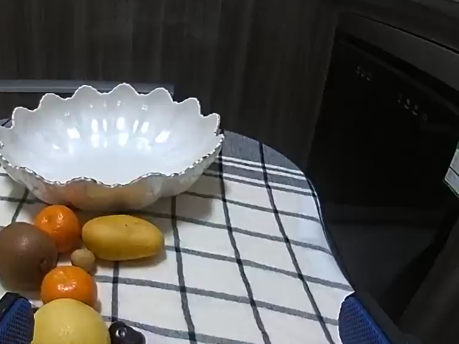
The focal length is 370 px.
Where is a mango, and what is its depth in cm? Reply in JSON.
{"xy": [114, 238], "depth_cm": 33.0}
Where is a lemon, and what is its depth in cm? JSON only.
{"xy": [71, 338], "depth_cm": 21.1}
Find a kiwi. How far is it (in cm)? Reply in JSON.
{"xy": [21, 251], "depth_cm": 28.1}
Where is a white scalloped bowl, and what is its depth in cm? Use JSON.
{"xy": [121, 148], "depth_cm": 52.6}
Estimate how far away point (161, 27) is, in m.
0.88
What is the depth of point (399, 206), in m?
0.56
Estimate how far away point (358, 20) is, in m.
0.70
